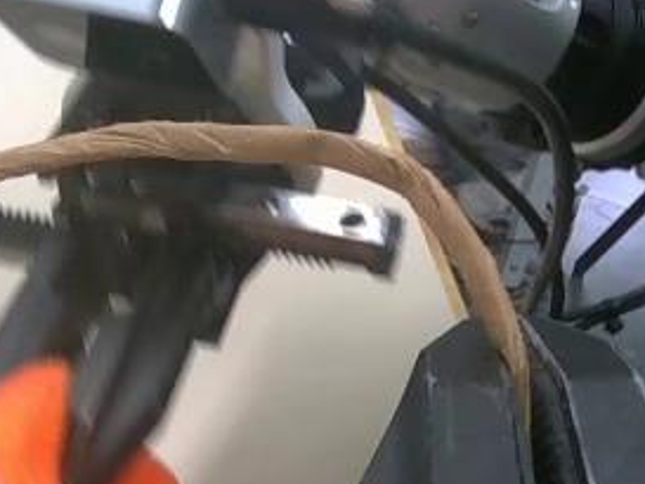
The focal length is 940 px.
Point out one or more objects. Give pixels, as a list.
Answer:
- cord handle (81, 149)

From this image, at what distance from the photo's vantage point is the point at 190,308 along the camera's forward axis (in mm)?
222

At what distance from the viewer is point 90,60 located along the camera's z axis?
7.73 inches

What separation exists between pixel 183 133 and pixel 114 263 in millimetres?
136

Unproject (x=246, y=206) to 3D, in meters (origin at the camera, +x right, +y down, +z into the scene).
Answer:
(-0.017, -0.008, 0.223)

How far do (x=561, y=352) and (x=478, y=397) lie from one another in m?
0.011

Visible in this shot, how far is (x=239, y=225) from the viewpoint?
223 mm

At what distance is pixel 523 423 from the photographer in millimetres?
72

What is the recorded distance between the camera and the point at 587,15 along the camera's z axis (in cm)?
32.3

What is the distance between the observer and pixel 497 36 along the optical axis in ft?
1.036

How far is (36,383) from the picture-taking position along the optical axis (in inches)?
7.76

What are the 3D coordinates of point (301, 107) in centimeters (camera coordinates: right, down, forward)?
(-0.5, -3.9, 27.5)

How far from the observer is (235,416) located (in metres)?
0.399
